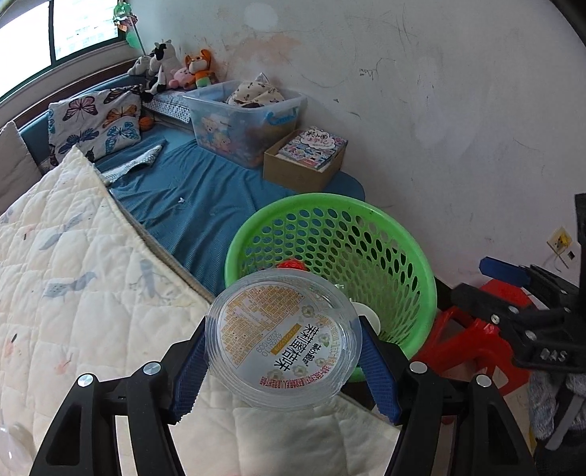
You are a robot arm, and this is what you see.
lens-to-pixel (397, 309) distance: 34.2 cm.
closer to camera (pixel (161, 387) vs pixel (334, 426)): Pixel (161, 387).
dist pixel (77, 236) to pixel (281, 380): 31.8 cm.
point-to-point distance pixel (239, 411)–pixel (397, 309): 28.0 cm.
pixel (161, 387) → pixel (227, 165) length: 91.7 cm.
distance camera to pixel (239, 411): 14.6 cm.
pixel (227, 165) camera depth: 89.3 cm.
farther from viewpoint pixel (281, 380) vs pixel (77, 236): Pixel (77, 236).
